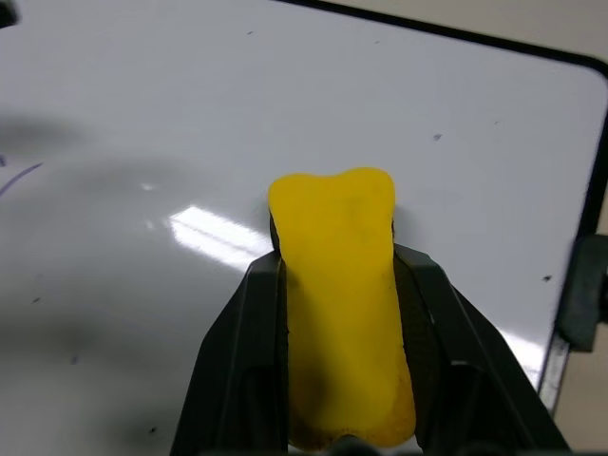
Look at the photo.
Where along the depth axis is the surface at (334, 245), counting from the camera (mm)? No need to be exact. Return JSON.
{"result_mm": 96}

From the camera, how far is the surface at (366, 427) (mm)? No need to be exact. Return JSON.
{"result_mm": 78}

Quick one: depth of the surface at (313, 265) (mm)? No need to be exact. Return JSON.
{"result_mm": 94}

